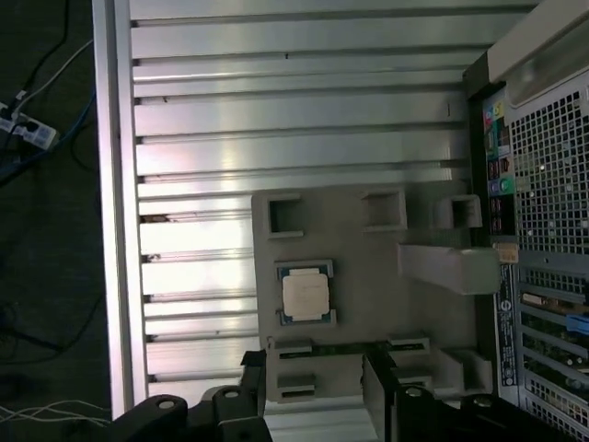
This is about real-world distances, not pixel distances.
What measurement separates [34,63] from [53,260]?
2.118ft

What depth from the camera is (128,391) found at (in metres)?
0.357

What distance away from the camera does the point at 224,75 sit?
1.204ft

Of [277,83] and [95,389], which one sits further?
[95,389]

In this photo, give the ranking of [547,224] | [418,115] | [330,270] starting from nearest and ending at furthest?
[547,224]
[330,270]
[418,115]

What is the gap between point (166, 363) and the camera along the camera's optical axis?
361mm

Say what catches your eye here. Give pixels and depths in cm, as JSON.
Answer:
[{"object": "cpu", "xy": [306, 295], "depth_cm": 34.4}, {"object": "tray", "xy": [368, 304], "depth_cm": 36.0}]

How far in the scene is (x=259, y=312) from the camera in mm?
357

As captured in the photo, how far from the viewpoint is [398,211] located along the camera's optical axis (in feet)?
1.085

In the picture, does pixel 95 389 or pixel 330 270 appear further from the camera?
pixel 95 389

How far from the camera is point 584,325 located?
0.237 metres

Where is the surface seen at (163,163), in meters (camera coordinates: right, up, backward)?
(-0.131, 0.062, -0.363)

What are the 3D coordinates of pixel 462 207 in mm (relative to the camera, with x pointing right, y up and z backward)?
(159, 17, -343)

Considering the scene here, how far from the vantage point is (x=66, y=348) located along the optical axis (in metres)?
1.160

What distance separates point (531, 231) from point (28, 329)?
140.1cm

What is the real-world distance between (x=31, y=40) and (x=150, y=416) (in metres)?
1.504

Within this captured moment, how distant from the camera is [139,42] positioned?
36.5 cm

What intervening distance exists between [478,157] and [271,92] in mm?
214
